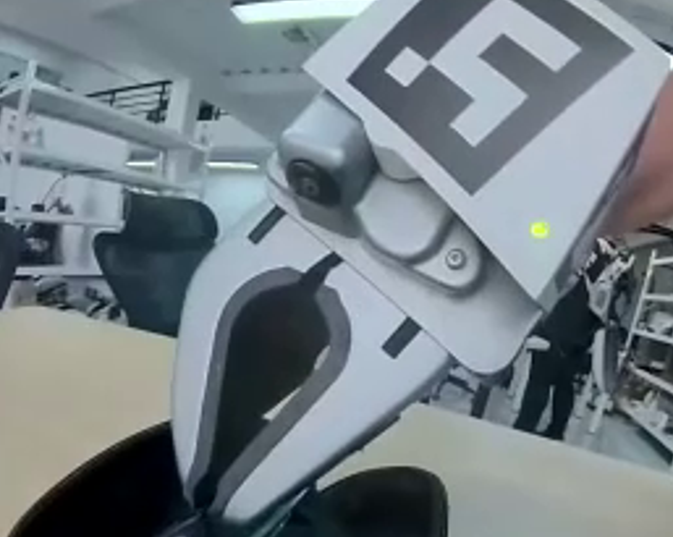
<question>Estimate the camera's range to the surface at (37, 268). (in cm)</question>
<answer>Around 255.4 centimeters.</answer>
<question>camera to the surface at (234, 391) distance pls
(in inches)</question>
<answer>Roughly 5.9 inches from the viewpoint.</answer>
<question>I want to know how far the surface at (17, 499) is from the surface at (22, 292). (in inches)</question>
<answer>Around 118.6 inches, point to point.</answer>
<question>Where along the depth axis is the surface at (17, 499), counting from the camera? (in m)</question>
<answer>Close to 0.163 meters.</answer>
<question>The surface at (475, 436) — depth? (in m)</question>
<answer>0.350 meters from the camera.</answer>
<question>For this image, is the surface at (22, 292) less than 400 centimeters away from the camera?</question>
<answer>Yes</answer>
